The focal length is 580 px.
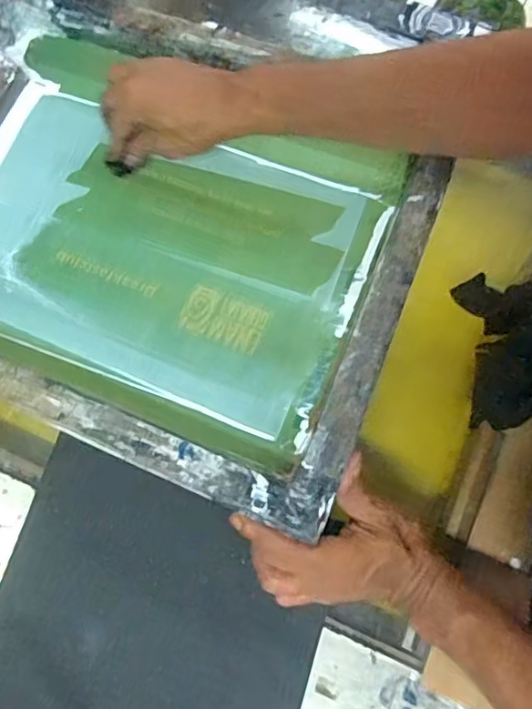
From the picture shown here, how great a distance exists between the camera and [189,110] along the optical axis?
1.371 feet

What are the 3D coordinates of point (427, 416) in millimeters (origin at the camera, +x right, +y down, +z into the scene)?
(151, 54, 578)

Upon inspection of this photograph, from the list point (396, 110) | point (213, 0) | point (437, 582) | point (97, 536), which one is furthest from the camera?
point (213, 0)

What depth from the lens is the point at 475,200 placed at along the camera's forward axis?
0.58 metres

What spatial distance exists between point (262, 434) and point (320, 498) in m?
0.07

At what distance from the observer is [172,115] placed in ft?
1.38

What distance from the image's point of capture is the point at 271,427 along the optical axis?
0.45m

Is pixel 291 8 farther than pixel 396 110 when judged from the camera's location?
Yes

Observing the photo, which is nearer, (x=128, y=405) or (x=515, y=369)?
(x=128, y=405)

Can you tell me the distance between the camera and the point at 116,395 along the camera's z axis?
1.495ft

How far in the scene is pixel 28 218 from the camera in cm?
48.7

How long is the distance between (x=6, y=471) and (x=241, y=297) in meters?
0.24

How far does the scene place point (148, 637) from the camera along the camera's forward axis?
0.49 meters

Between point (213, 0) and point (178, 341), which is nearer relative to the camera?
point (178, 341)

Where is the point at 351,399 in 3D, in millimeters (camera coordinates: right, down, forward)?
(57, 28, 416)

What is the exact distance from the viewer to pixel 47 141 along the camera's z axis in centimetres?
50.1

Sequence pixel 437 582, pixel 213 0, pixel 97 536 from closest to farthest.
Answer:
pixel 437 582, pixel 97 536, pixel 213 0

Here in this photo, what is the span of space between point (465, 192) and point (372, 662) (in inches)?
16.74

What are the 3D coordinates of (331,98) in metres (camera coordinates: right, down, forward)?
(0.046, -0.184, 0.400)

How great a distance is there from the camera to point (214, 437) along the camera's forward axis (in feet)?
1.47

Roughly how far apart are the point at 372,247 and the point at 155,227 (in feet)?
0.59

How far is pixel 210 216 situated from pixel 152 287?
7.8cm

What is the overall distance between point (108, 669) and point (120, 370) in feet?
0.75
